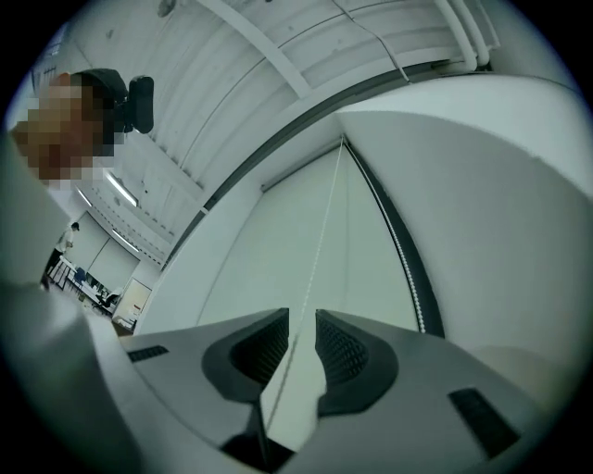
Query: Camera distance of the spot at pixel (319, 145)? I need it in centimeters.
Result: 94.1 centimeters.
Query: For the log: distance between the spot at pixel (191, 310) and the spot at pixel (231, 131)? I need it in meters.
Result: 1.577 meters.
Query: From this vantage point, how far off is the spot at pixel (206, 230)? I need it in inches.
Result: 27.4 inches.
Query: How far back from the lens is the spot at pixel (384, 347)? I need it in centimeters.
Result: 4.6 centimeters.
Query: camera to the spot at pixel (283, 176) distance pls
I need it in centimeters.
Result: 106.5 centimeters.
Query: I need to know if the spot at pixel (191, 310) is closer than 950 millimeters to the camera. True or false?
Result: True.
